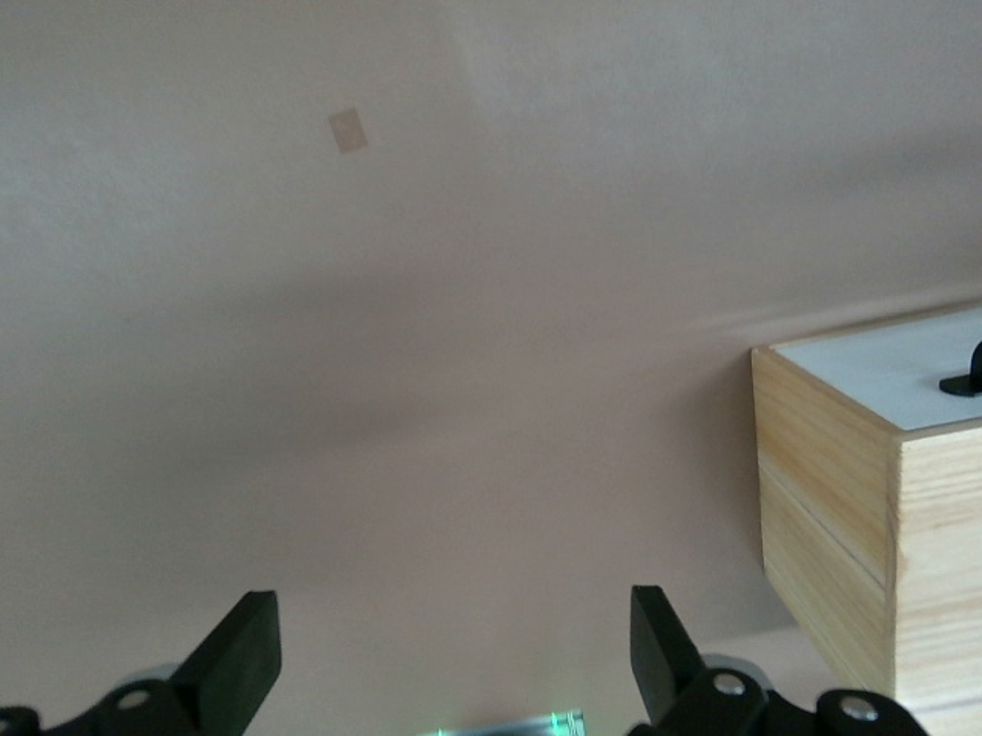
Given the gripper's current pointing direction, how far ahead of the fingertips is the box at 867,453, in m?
0.208 m
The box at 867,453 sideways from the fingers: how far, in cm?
24.4 cm right
